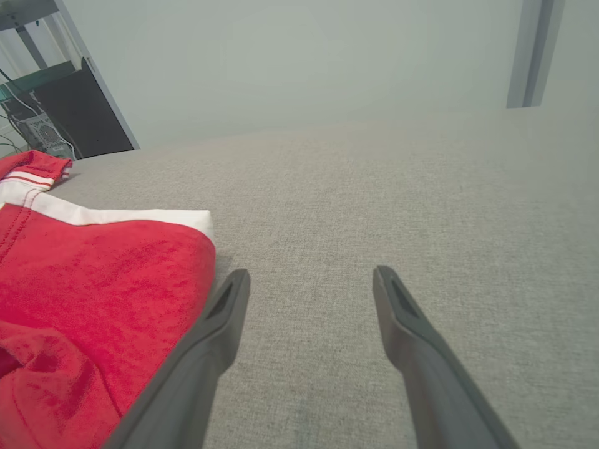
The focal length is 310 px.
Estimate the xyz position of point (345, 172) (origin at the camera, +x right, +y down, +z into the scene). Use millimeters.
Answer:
(42, -48, 288)

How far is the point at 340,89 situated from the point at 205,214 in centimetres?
60.5

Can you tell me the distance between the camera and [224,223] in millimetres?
260

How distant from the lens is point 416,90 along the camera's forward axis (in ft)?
2.19

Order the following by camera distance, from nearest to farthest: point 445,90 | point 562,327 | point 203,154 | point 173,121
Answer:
point 562,327 < point 203,154 < point 445,90 < point 173,121

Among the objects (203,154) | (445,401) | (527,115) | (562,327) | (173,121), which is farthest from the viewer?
(173,121)

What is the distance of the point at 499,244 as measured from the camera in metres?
0.18

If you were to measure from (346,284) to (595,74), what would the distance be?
725 mm

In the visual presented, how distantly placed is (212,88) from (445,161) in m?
0.68

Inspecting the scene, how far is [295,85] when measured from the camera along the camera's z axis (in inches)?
28.69

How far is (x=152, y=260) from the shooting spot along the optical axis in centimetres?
18.1

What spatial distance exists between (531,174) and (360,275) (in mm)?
166

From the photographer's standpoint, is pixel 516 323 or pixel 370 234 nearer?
pixel 516 323

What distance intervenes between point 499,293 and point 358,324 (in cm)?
7.7

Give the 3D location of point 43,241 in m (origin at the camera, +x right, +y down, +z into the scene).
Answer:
(-0.165, 0.011, 0.199)

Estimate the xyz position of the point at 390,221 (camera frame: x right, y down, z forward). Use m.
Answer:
(0.064, -0.002, 0.218)

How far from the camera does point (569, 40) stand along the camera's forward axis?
547 millimetres

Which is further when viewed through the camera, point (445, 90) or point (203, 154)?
point (445, 90)

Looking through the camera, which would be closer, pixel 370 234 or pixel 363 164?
pixel 370 234

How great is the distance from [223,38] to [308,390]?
0.77 meters

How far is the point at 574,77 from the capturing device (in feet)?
1.89

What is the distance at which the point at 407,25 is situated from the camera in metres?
0.61

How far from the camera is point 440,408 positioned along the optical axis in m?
0.06
